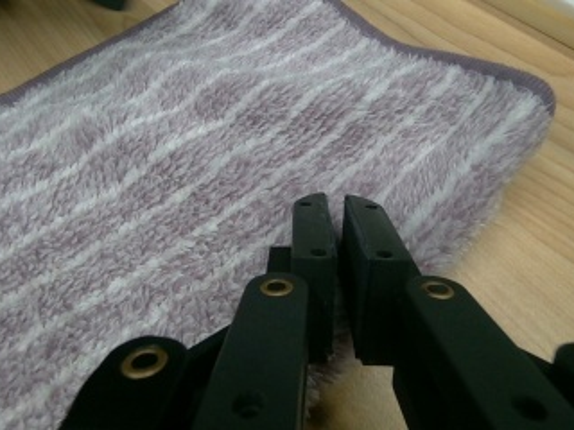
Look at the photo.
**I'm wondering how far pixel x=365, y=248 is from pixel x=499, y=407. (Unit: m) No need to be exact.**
Looks like 0.04 m.

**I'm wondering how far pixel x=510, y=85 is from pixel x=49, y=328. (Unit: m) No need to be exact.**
Looks like 0.14 m.

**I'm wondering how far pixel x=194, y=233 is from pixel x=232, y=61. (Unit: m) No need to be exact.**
Looks like 0.08 m.

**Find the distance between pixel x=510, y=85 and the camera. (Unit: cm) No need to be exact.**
11 cm.

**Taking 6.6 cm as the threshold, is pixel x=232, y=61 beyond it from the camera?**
yes

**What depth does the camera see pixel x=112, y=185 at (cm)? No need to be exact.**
It's roughly 11 cm from the lens.

